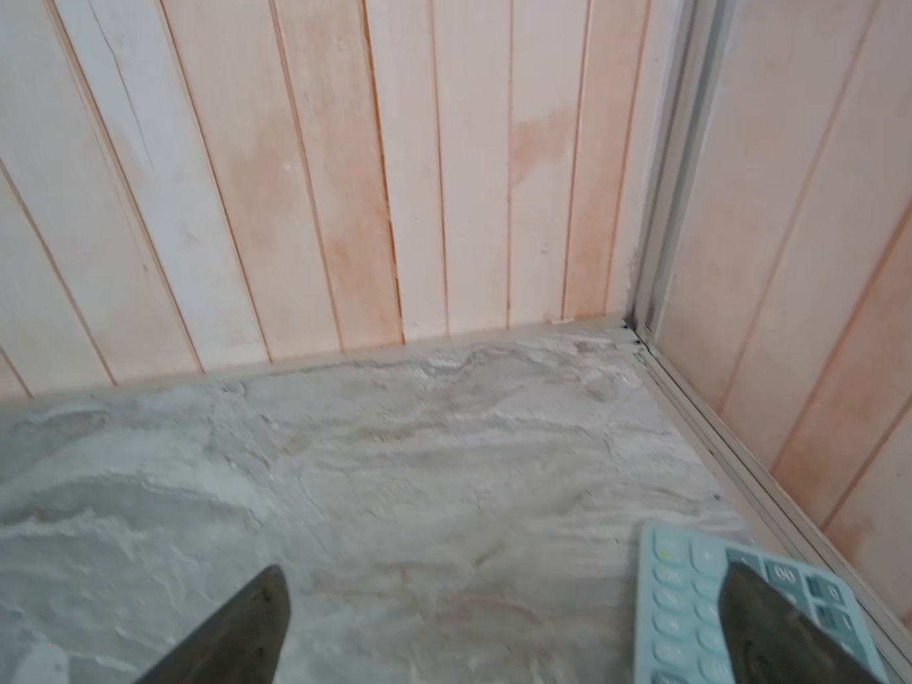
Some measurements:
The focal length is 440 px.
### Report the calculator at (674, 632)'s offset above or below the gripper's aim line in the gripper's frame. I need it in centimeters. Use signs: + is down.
14

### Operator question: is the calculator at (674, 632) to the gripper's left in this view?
No.

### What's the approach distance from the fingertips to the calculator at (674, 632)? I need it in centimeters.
8

